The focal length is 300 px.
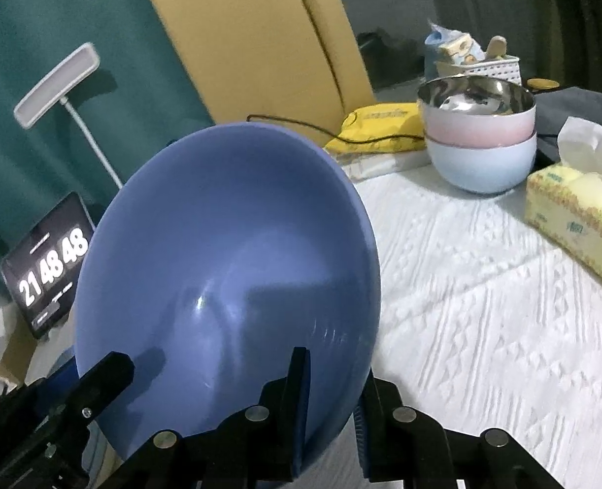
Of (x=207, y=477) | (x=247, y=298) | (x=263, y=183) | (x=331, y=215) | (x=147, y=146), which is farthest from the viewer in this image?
(x=147, y=146)

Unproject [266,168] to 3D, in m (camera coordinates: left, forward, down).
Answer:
(0.017, 0.147, -0.038)

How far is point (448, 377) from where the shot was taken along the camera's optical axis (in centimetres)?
15.6

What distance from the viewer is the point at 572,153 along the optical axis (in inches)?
6.29

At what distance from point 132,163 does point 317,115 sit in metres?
0.295

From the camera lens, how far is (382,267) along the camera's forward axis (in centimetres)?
25.2

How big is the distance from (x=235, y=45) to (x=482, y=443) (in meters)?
0.437

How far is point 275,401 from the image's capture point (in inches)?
3.31

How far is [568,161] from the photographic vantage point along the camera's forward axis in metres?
0.167

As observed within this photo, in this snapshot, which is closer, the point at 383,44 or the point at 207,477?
the point at 207,477

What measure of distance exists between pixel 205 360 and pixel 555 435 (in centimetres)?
21.2

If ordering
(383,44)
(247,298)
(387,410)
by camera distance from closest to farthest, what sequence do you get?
(387,410)
(247,298)
(383,44)

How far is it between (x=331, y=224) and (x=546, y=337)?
0.157 m

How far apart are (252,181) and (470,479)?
15.6 cm

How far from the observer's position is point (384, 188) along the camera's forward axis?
1.137ft

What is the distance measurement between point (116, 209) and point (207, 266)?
0.068 meters

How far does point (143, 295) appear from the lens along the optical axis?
166 mm

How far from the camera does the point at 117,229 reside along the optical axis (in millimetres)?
154

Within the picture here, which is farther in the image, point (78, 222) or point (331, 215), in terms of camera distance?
point (78, 222)

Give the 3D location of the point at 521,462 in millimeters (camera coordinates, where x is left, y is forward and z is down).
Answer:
(-51, 43, 50)

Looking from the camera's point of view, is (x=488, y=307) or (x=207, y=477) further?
(x=488, y=307)

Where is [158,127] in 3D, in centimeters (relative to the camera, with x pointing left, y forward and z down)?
(22.3, 41.3, -18.6)

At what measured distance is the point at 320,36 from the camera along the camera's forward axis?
337 millimetres
